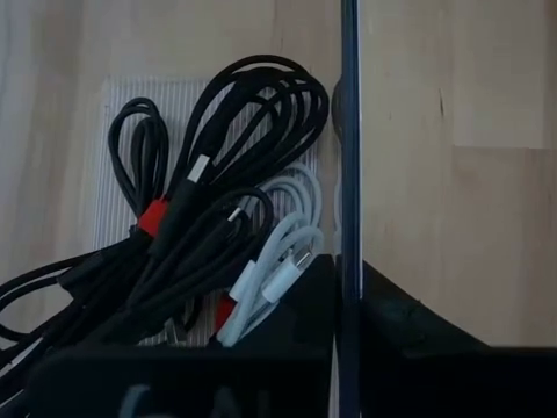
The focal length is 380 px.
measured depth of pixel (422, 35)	174 mm
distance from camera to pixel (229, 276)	163 mm
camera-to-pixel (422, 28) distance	174 mm
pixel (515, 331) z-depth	152 mm
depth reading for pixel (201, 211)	170 mm
